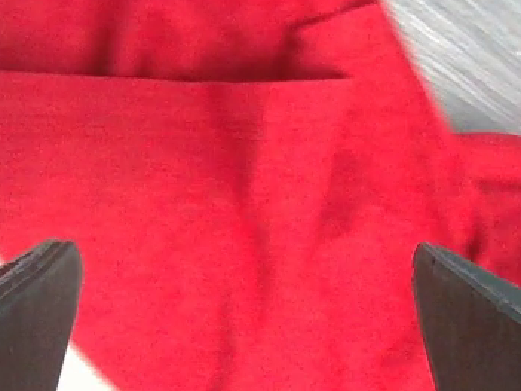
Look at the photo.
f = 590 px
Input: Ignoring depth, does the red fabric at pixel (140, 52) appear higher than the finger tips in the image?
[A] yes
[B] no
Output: [A]
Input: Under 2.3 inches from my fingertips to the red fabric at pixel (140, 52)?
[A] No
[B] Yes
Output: [A]
